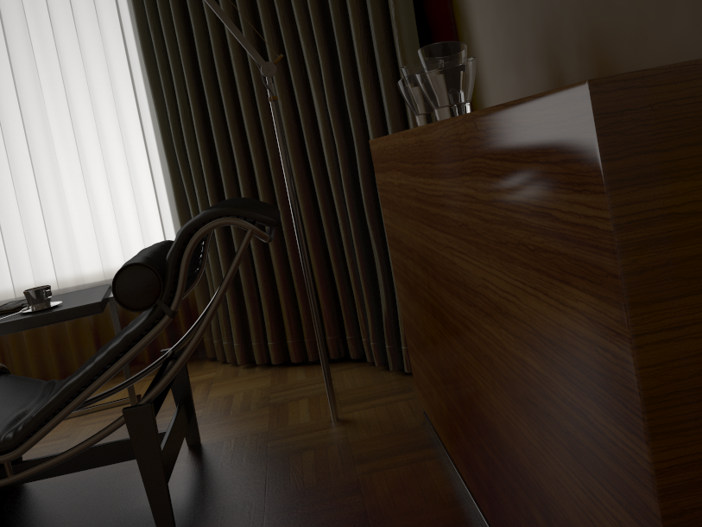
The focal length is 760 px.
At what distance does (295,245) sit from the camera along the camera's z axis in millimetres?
3251

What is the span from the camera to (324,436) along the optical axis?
8.13 feet

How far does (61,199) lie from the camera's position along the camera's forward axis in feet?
12.0

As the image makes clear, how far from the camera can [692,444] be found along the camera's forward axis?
70 centimetres

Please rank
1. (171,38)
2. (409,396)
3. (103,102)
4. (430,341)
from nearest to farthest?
(430,341)
(409,396)
(171,38)
(103,102)

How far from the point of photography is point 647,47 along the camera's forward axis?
1405mm

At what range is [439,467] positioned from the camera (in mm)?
2091

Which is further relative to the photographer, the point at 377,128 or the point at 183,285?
the point at 377,128

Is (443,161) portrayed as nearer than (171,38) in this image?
Yes

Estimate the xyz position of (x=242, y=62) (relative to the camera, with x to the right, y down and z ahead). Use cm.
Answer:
(-46, -85, 317)

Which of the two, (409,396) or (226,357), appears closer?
(409,396)

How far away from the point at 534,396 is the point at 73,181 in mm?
3155

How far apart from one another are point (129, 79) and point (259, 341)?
4.68ft

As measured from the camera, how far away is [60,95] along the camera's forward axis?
143 inches

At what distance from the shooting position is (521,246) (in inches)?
37.4

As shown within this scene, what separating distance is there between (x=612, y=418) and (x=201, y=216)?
1.39 m

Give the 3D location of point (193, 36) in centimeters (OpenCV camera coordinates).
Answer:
(-70, -101, 335)

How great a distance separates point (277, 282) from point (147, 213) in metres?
0.86

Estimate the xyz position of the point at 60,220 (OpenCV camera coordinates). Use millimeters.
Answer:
(-1406, -208, 3693)

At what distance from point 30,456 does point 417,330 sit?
5.39ft

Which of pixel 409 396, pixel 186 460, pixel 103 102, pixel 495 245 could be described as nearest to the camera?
pixel 495 245

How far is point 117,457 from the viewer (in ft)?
7.56

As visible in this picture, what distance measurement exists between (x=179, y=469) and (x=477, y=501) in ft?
3.46
